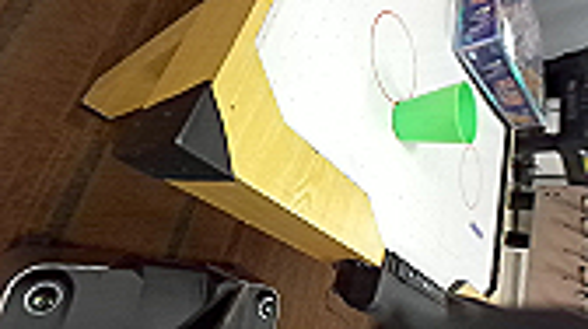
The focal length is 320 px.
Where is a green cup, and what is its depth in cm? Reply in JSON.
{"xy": [432, 117], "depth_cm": 37.7}
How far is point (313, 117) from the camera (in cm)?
31.7
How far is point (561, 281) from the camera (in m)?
1.71
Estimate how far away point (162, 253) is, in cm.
95.6
